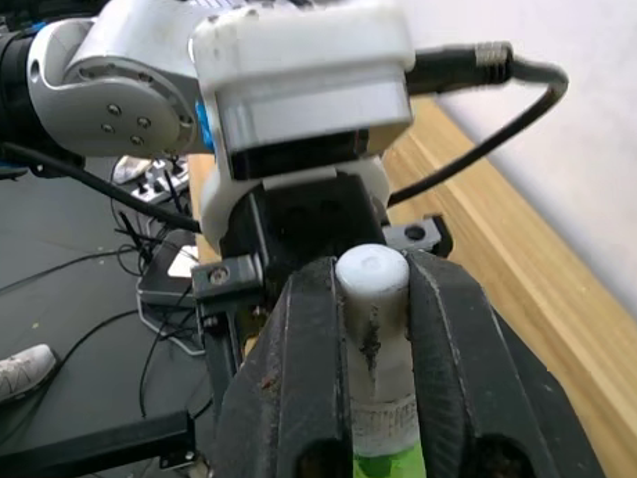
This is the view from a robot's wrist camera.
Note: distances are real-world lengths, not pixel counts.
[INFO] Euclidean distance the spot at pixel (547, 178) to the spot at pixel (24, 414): 41.8 inches
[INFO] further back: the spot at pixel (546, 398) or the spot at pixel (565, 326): The spot at pixel (565, 326)
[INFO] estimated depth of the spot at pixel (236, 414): 2.5 inches
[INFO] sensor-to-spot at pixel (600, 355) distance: 14.2 inches
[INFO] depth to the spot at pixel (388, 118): 4.3 inches
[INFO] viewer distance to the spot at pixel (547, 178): 20.4 inches
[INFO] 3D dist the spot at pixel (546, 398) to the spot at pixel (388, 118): 2.5 inches
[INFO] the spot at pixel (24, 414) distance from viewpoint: 42.4 inches
